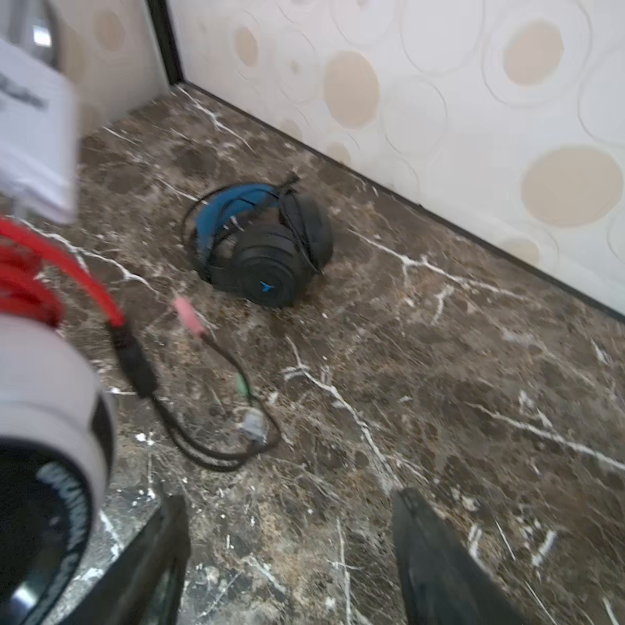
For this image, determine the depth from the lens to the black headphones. 0.389m
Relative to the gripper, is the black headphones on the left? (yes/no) yes
